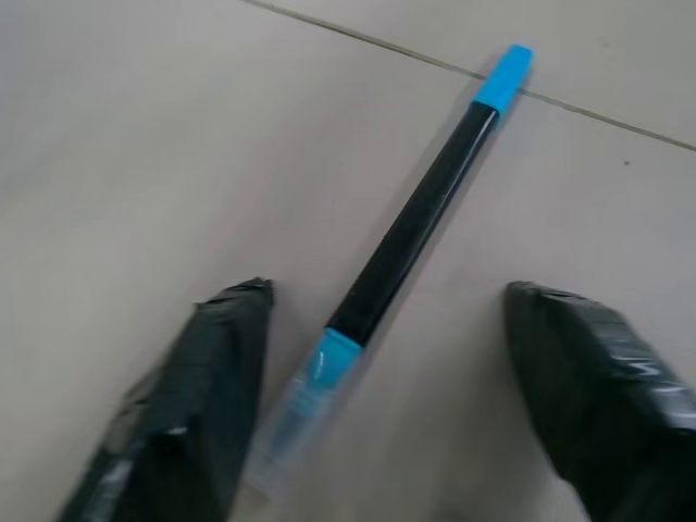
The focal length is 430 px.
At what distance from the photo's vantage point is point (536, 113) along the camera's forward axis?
0.432ft

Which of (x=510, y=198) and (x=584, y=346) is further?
(x=510, y=198)

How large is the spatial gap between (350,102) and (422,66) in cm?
2.8

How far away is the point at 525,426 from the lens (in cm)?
8.8

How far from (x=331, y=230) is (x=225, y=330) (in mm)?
48

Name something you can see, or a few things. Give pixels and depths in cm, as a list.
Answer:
- slim dark pen [420, 222]: 10.6 cm

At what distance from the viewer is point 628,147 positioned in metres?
0.126

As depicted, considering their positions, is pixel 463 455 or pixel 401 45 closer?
pixel 463 455

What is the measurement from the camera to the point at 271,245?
11.0 centimetres

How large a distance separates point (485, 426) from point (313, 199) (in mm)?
69

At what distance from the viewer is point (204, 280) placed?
106 mm

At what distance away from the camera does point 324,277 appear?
10.6 centimetres

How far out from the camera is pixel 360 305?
9.7cm

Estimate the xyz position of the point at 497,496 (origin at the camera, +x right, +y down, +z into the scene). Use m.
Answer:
(0.029, 0.045, 0.082)

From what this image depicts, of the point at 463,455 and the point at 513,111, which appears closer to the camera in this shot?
the point at 463,455

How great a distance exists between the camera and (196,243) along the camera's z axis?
0.111 metres

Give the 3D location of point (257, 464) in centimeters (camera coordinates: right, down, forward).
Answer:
(-1.7, 4.1, 8.5)
